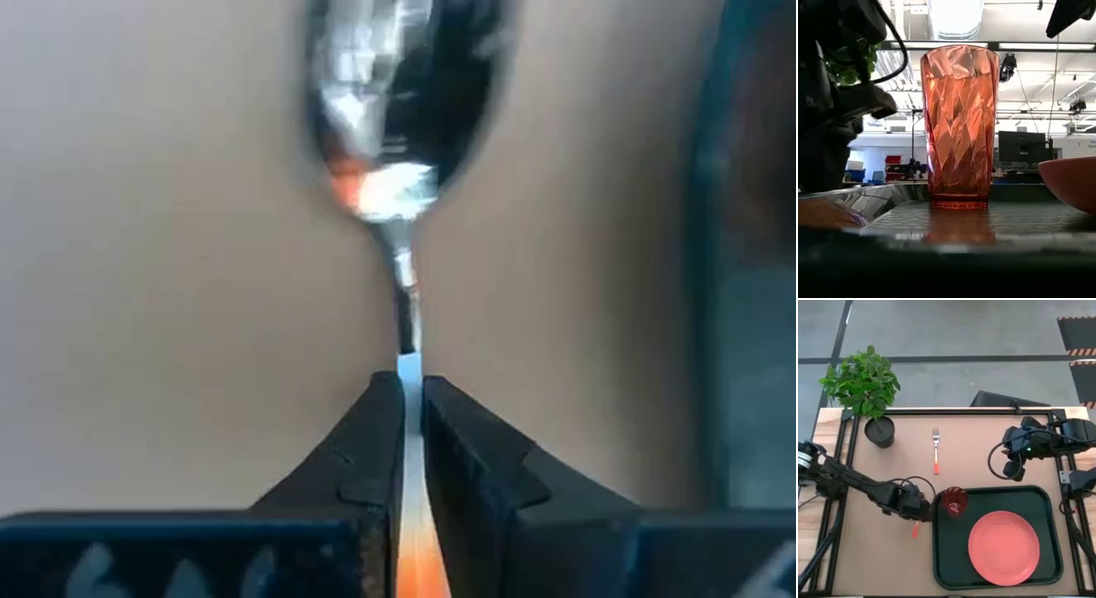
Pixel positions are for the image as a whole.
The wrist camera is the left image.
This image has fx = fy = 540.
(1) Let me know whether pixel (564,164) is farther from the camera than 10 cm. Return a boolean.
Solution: False
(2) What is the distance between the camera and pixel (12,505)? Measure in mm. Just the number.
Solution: 82
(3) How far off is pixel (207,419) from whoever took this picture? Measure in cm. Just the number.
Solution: 8.1
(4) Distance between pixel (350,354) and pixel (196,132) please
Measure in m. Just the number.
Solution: 0.039
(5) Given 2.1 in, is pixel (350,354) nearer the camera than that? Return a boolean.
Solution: False
